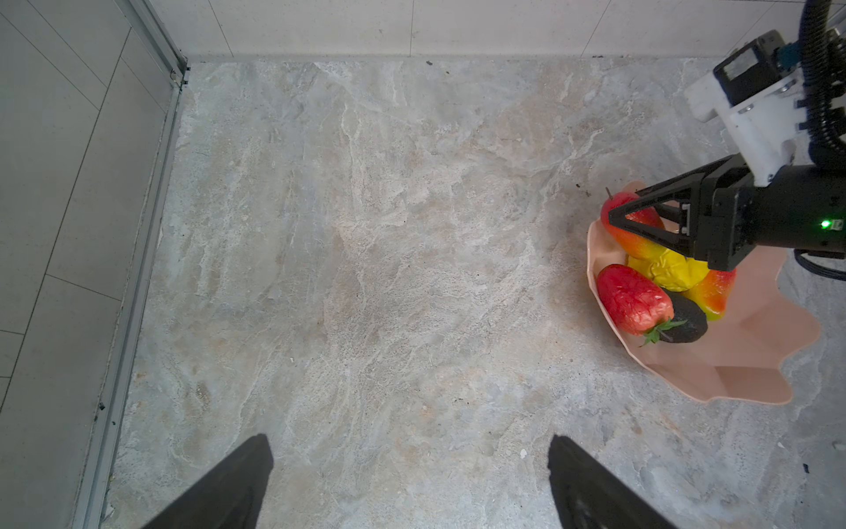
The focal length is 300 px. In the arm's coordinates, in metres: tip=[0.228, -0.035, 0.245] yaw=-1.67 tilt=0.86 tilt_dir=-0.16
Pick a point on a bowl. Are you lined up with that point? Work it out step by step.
Bowl: at (727, 366)
Spot straight below the gripper: (393, 417)
Offset right in the picture ≈ 0.385 m
Offset up in the picture ≈ 0.046 m
Picture right, in the arm's axes = (cos(yaw), sin(yaw)) = (cos(-1.67), sin(-1.67)) = (-0.099, -0.995)
Picture up, in the arm's axes = (-sin(yaw), cos(yaw)) = (0.995, -0.099)
Move = offset right × picture right + offset up × picture up = 0.385 × (-0.099, -0.995) + 0.046 × (0.995, -0.099) = (0.008, -0.388) m
Goal = tip + move = (0.228, -0.035) + (0.008, -0.388) = (0.236, -0.423) m
Length of the move = √(0.008² + (-0.388)²) = 0.388 m
Lined up (within 0.02 m)? 0.388 ≥ 0.02, so no
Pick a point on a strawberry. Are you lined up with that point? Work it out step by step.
Strawberry: at (636, 302)
Spot straight below the gripper: (393, 417)
Offset right in the picture ≈ 0.270 m
Offset up in the picture ≈ 0.108 m
Picture right, in the arm's axes = (cos(yaw), sin(yaw)) = (cos(-1.67), sin(-1.67)) = (-0.099, -0.995)
Picture up, in the arm's axes = (-sin(yaw), cos(yaw)) = (0.995, -0.099)
Move = offset right × picture right + offset up × picture up = 0.270 × (-0.099, -0.995) + 0.108 × (0.995, -0.099) = (0.081, -0.279) m
Goal = tip + move = (0.228, -0.035) + (0.081, -0.279) = (0.309, -0.314) m
Length of the move = √(0.081² + (-0.279)²) = 0.291 m
Lined up (within 0.02 m)? 0.291 ≥ 0.02, so no
